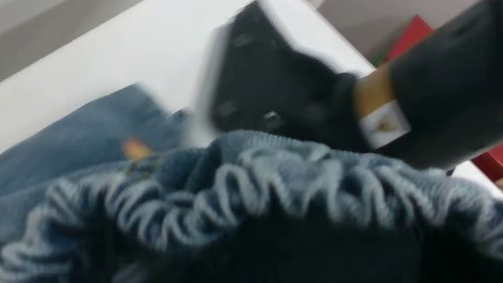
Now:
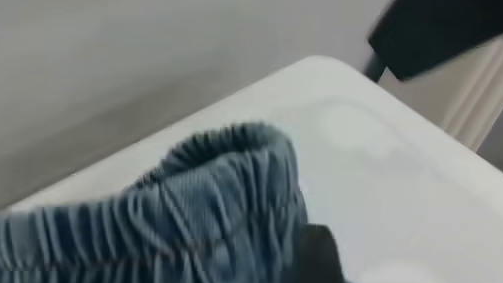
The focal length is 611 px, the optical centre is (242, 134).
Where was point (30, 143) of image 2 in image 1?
[5, 8]
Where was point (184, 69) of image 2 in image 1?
out of view
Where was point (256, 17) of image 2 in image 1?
out of view
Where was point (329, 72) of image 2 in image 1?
out of view
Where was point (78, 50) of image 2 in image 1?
out of view
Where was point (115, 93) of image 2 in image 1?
out of view
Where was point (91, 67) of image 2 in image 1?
out of view
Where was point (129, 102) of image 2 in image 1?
out of view
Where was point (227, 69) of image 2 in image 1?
out of view
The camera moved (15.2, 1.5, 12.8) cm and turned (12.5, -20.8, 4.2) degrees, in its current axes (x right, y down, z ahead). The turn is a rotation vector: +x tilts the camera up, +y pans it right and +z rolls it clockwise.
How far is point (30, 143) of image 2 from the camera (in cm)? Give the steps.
Same point in image 1: (5, 8)
Lens distortion: small
Without the rotation = (5, 8) rotated by (-12.5, 20.8, -4.2) degrees = (237, 157)
Parallax in x = 237 - 30 = 207 px
Pixels from centre = 237 - 242 = -5 px
Depth = (focal length * move right - pixels from centre * move ahead) / parallax = (611 * 15.2 - (-5) * 12.8) / 207 = (9287.2 - (-64)) / 207 = 9351.2 / 207 = 45.2 cm
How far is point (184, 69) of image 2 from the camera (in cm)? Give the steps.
Same point in image 1: out of view, so can't triangulate
Estimated depth ≈ 53.3 cm
